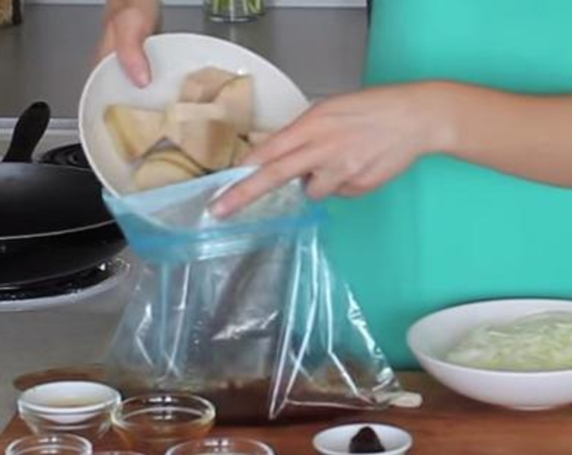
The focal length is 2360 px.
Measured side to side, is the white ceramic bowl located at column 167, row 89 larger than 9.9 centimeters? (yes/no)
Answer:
Yes.
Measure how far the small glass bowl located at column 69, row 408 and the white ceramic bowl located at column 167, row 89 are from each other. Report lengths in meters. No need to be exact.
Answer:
Around 0.29 meters, point to point.
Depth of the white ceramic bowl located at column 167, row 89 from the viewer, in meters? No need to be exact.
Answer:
The camera is 1.87 meters from the white ceramic bowl located at column 167, row 89.
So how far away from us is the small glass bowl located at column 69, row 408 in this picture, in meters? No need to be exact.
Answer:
Maybe 1.72 meters.
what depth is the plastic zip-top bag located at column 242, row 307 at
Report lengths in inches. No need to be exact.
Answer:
Its depth is about 68 inches.
